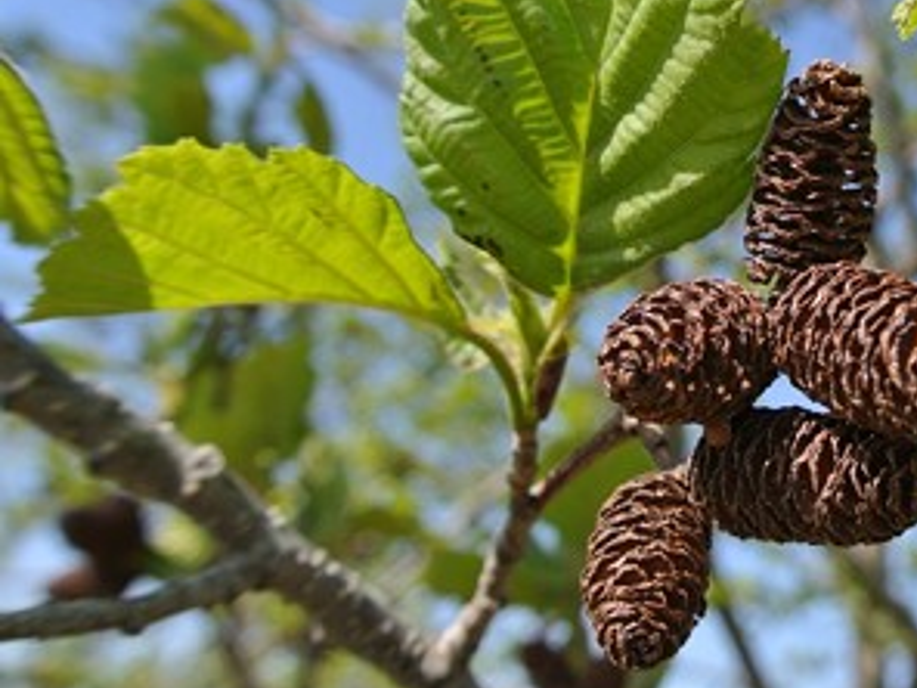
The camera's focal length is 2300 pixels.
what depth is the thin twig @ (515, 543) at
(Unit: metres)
0.197 metres
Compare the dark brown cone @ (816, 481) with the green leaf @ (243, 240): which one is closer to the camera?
the dark brown cone
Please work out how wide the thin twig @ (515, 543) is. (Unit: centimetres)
0.3 centimetres
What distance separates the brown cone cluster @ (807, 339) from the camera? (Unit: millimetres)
162 millimetres
